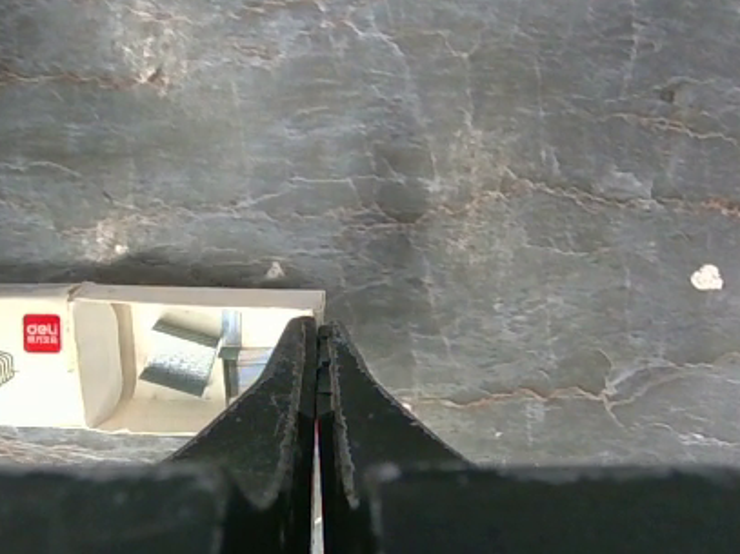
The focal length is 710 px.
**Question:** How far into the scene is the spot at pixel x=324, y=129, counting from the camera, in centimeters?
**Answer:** 15.5 cm.

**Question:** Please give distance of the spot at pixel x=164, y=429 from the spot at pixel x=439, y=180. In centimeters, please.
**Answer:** 8.2 cm.

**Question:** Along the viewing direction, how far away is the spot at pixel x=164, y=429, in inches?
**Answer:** 6.2 in.

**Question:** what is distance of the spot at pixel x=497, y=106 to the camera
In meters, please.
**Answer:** 0.154 m.

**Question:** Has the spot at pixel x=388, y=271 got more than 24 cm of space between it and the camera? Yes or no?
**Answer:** No.

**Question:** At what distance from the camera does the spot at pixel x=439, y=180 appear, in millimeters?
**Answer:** 158 mm.

